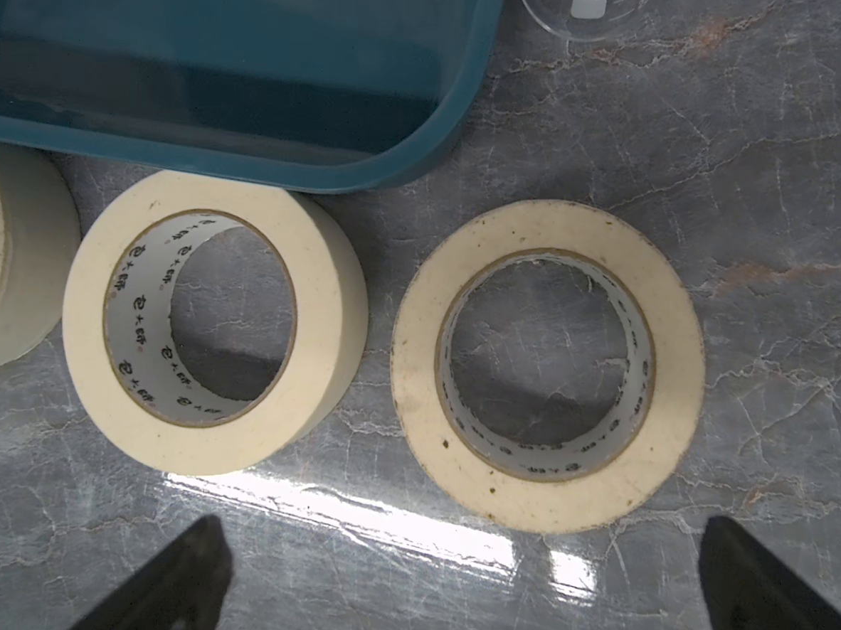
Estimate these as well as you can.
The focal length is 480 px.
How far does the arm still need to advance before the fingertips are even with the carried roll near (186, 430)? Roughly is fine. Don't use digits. eight centimetres
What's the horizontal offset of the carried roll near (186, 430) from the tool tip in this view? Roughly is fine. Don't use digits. eleven centimetres to the left
